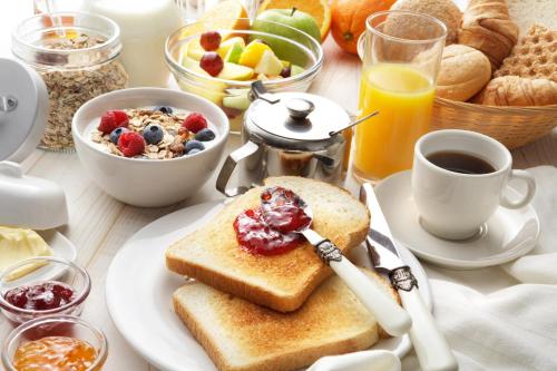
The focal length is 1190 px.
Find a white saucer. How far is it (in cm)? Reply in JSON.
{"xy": [452, 253], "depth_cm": 98.2}
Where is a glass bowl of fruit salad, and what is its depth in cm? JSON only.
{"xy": [242, 61], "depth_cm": 115.3}
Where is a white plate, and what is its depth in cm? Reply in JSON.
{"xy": [157, 286], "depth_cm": 91.2}
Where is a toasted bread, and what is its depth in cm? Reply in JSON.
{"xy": [275, 270], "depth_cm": 90.0}
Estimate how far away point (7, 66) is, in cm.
102.6
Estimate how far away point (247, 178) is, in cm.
102.0
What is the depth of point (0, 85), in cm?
102.8
